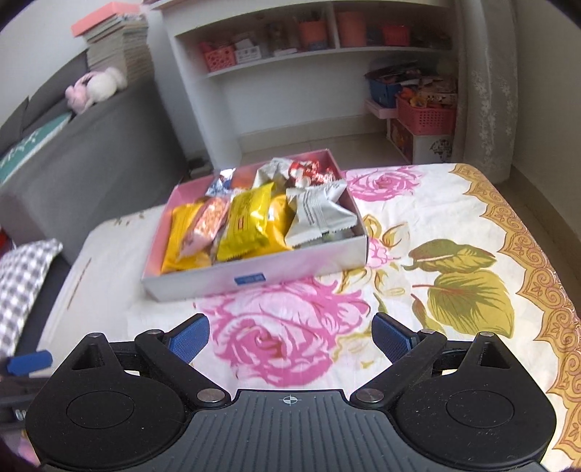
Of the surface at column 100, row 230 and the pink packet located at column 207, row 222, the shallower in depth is the pink packet located at column 207, row 222.
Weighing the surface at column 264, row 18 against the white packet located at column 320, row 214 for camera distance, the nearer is the white packet located at column 320, row 214.
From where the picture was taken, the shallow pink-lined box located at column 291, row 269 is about two hundred seventy-three millimetres away.
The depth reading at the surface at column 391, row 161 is nine hundred eighty-four millimetres.
